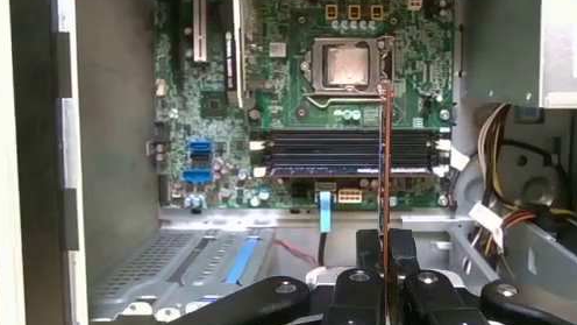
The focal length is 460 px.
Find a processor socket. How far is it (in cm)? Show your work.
Location: (342, 66)
Edges: (303, 68), (392, 66)
Apparent size = √((392 − 303)² + (68 − 66)²) = 89 px
True size ≈ 7.3 cm
Depth = focal length × true size / apparent size = 460 × 7.3 / 89 = 37.7 cm
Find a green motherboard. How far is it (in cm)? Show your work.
Location: (342, 12)
Edges: (154, 60), (452, 59)
Apparent size = √((452 − 154)² + (60 − 59)²) = 298 px
True size ≈ 24.4 cm
Depth = focal length × true size / apparent size = 460 × 24.4 / 298 = 37.7 cm
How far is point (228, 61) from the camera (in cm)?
30.7
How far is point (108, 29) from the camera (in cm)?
30.6
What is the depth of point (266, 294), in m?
0.108
